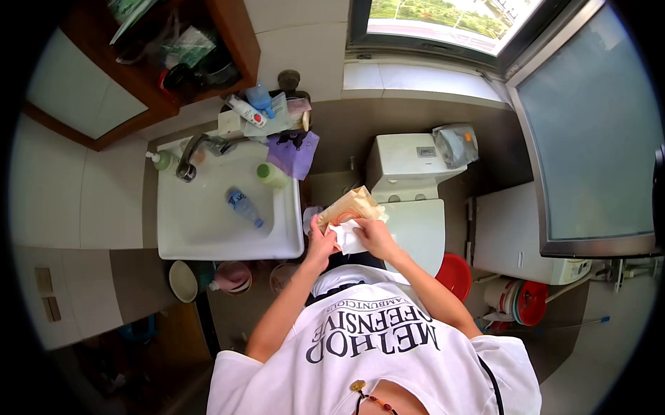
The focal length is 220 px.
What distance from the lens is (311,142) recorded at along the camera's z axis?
0.696 metres

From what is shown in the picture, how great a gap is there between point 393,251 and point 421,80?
54.0 cm

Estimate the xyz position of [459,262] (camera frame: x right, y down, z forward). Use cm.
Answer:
(84.1, 37.3, 123.9)

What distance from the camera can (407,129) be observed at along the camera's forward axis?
878 mm

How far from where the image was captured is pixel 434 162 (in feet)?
2.609

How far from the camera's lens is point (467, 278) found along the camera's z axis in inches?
48.90

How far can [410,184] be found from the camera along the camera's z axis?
3.548 feet

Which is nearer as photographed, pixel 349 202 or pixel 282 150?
pixel 349 202

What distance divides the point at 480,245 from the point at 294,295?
4.610 feet

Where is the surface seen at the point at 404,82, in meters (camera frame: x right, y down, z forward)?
(0.223, -0.389, 0.567)

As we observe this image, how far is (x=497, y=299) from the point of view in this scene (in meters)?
1.184

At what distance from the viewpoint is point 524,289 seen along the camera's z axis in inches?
36.78

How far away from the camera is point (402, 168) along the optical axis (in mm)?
793

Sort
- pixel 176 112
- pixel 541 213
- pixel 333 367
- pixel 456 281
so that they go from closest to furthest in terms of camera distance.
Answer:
1. pixel 333 367
2. pixel 176 112
3. pixel 541 213
4. pixel 456 281

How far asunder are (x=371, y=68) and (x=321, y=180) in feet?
2.626

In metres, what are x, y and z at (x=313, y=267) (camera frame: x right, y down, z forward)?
(-0.039, 0.126, 0.439)

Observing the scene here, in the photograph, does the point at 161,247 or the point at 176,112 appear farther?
the point at 161,247

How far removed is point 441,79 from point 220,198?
0.911 m

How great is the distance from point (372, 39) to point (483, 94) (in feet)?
1.451

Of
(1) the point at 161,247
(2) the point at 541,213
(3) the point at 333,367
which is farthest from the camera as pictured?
(1) the point at 161,247

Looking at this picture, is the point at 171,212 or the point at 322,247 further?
the point at 171,212

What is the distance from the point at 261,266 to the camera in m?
1.324

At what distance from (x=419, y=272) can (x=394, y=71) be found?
1.924 ft
